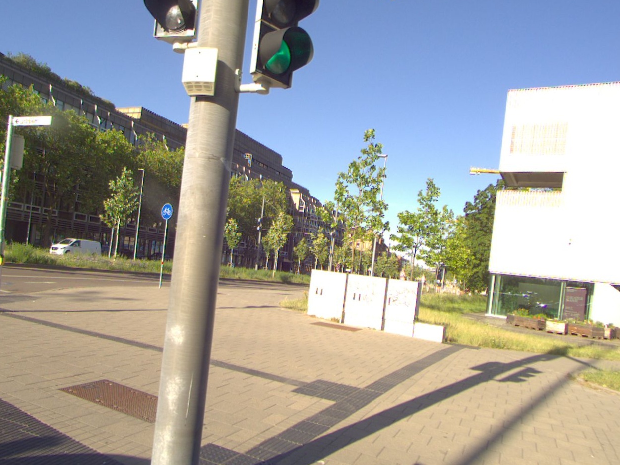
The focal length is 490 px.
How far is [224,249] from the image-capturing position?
2781 mm

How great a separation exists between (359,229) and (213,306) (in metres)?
17.9

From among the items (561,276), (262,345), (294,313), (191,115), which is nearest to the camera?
(191,115)

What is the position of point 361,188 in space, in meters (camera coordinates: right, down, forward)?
(2.19, -1.81, 21.56)

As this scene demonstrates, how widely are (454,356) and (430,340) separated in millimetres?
2647

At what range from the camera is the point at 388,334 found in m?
13.0

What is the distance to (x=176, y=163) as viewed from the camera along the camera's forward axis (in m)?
68.5

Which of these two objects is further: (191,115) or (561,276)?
(561,276)

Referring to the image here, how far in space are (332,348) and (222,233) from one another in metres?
7.07

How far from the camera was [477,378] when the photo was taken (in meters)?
8.07

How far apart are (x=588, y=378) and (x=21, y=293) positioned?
13.3 meters

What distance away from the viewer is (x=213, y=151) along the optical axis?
2.70m

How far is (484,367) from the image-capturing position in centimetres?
931

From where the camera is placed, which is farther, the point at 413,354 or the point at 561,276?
the point at 561,276

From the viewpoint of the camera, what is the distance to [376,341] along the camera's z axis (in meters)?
11.3

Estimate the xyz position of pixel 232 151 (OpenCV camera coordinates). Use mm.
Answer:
(-440, -439, 2790)

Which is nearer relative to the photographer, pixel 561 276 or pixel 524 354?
pixel 524 354

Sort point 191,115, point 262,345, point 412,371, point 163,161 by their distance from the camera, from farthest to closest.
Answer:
point 163,161
point 262,345
point 412,371
point 191,115

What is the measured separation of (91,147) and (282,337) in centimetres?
4882

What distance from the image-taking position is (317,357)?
8.17 meters

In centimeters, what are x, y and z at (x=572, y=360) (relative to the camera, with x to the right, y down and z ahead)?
(682, 322, 1322)

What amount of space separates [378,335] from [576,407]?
19.4 feet

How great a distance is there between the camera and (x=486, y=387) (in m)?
7.41
